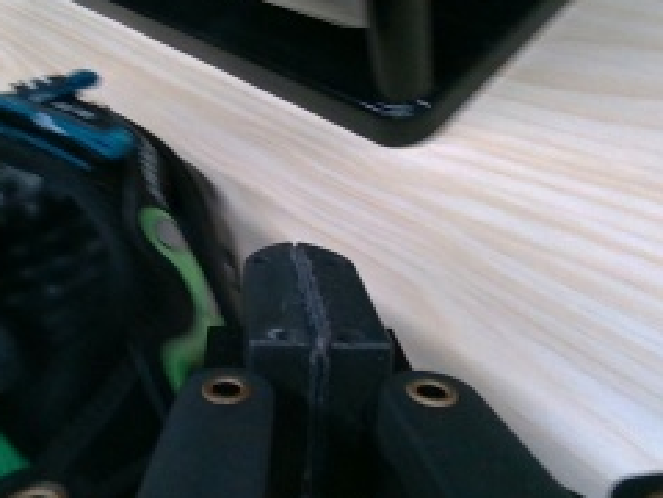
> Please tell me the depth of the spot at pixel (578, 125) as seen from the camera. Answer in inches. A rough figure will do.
7in
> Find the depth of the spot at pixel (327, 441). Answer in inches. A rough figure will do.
3in
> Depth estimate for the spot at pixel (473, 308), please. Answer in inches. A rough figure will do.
6in
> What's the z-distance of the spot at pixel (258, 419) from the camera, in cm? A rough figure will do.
6cm
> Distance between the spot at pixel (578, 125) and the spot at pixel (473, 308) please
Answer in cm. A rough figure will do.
7cm
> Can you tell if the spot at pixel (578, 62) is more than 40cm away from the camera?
no
